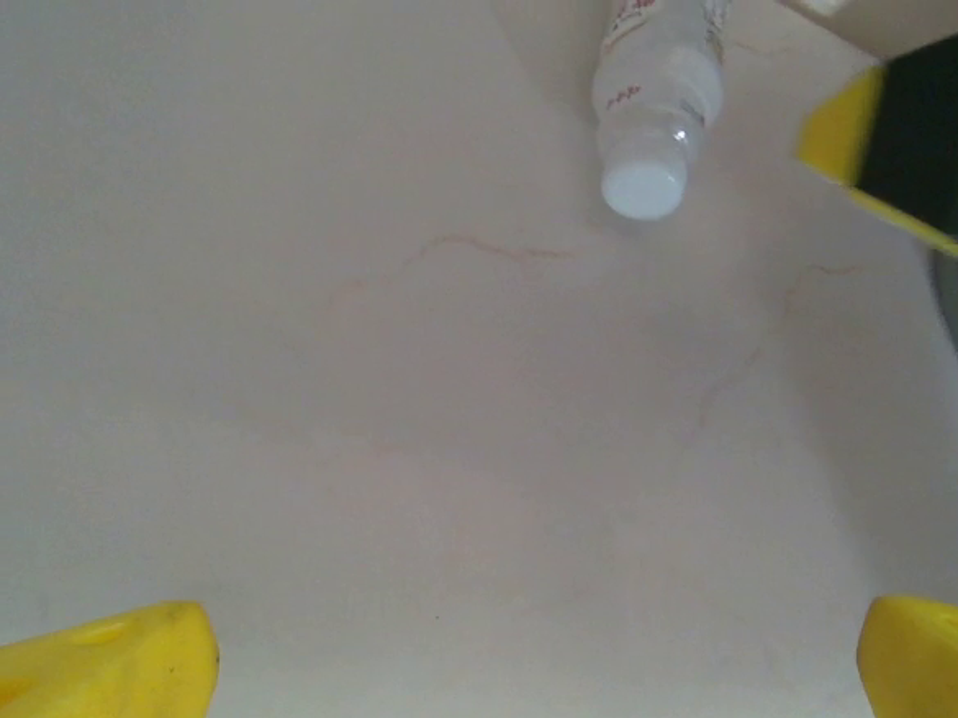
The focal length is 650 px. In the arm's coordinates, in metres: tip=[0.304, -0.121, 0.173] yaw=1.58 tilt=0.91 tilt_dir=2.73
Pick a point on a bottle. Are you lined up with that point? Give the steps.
Bottle: pixel (657, 82)
Spot straight below the gripper: (328, 633)
Gap right in the image ≈ 0.118 m
Gap up in the image ≈ 0.248 m
Image right, in the arm's axes = (cos(yaw), sin(yaw)) = (cos(1.58), sin(1.58)) = (-0.009, 1.000)
Image up, in the arm's axes = (-sin(yaw), cos(yaw)) = (-1.000, -0.009)
Move = gap right × image right + gap up × image up = 0.118 × (-0.009, 1.000) + 0.248 × (-1.000, -0.009) = (-0.249, 0.116) m
Goal = tip + move = (0.304, -0.121) + (-0.249, 0.116) = (0.055, -0.005) m
Distance to move = √((-0.249)² + 0.116²) = 0.275 m
Lined up (within 0.02 m)? 0.275 ≥ 0.02, so no
